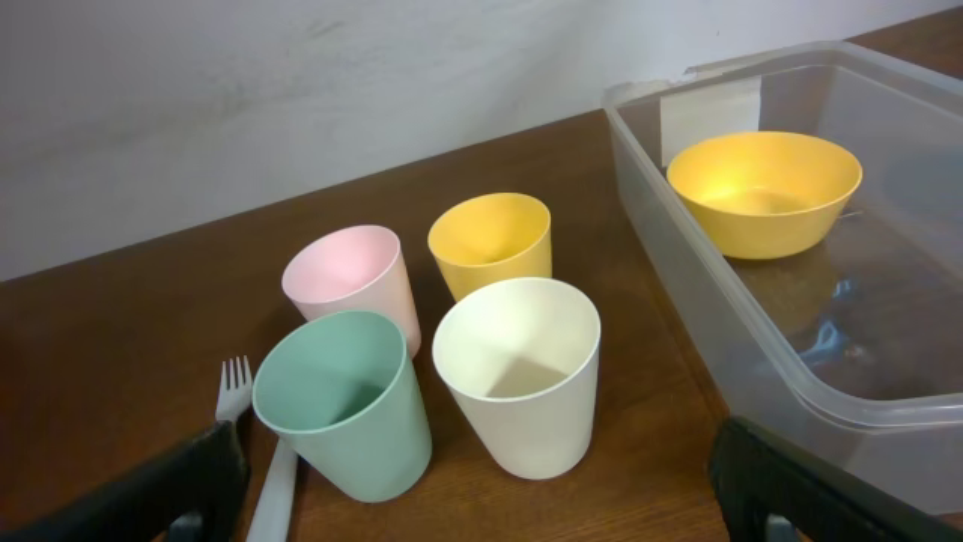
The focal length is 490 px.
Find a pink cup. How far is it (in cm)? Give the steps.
Pixel: (346, 273)
Edges: (295, 256), (411, 296)
Size in the image = √((411 − 295)² + (296 − 256)²) = 123 px
Real size ≈ 8.0 cm
Distance from the camera = focal length × real size ÷ size in the image = 490 × 8.0 ÷ 123 = 31.9 cm
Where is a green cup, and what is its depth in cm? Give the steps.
Pixel: (339, 405)
Edges: (287, 335), (428, 462)
Size in the image = √((428 − 287)² + (462 − 335)²) = 190 px
Real size ≈ 10.3 cm
Distance from the camera = focal length × real size ÷ size in the image = 490 × 10.3 ÷ 190 = 26.6 cm
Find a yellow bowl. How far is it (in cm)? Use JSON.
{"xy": [763, 182], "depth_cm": 39.1}
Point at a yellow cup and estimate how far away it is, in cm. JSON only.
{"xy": [489, 235], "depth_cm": 33.7}
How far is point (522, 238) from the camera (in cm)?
32.9
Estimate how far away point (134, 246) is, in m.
0.604
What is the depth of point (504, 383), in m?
0.279
